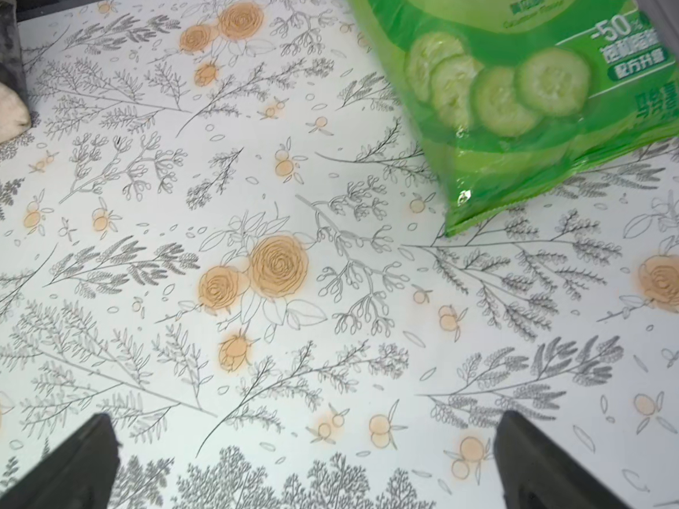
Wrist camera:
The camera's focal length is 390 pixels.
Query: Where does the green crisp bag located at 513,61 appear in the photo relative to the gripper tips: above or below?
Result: Above
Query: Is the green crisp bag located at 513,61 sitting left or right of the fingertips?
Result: Right
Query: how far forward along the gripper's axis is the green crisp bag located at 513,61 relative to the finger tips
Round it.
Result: 16 cm
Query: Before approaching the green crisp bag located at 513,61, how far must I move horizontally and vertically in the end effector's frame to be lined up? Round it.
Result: Right by 11 cm, then up by 6 cm
